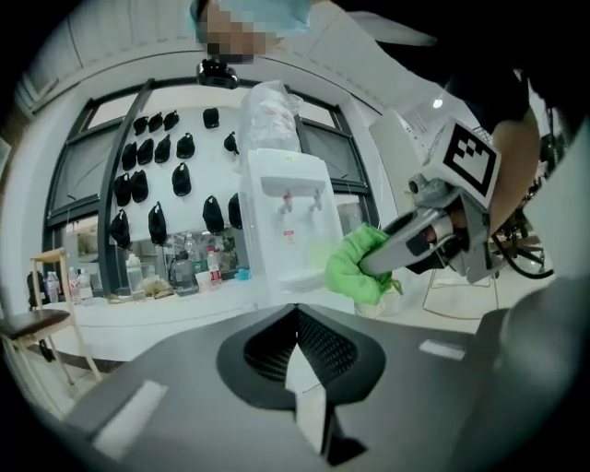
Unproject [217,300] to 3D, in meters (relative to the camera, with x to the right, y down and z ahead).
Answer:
(-0.353, 0.299, 0.551)

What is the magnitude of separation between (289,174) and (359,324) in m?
0.416

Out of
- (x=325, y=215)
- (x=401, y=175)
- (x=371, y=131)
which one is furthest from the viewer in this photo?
(x=371, y=131)

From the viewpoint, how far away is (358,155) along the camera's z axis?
164.4cm

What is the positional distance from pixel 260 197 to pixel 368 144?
1914mm

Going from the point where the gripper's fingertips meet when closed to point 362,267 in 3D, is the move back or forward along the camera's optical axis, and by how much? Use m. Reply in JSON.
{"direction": "forward", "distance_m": 0.042}

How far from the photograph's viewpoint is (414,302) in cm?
63.2

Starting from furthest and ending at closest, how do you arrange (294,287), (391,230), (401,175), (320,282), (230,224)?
1. (401,175)
2. (230,224)
3. (320,282)
4. (294,287)
5. (391,230)

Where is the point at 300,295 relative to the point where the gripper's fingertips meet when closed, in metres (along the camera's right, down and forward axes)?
(0.008, 0.115, 0.261)

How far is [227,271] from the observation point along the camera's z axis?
0.856 m

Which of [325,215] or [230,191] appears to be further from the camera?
[230,191]

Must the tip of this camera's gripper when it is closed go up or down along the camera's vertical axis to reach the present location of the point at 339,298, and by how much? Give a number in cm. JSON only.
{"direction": "down", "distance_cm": 16.0}

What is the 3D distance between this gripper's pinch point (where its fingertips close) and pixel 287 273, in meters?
0.289

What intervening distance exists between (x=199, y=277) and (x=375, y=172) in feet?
6.606

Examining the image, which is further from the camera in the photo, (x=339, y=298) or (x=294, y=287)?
(x=339, y=298)

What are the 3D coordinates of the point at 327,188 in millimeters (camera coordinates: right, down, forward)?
(121, -173, 485)

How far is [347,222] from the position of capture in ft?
5.057

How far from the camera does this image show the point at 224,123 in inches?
39.07

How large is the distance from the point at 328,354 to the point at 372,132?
2181 millimetres

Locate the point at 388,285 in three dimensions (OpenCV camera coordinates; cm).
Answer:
(12.4, 6.6, 15.7)

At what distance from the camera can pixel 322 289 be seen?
1.341ft

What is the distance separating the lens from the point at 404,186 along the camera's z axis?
1.252 m

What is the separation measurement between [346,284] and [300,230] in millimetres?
304

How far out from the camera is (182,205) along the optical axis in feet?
2.666

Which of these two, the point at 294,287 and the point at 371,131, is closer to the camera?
the point at 294,287

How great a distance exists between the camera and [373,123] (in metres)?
1.347

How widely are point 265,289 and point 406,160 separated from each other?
180.0cm
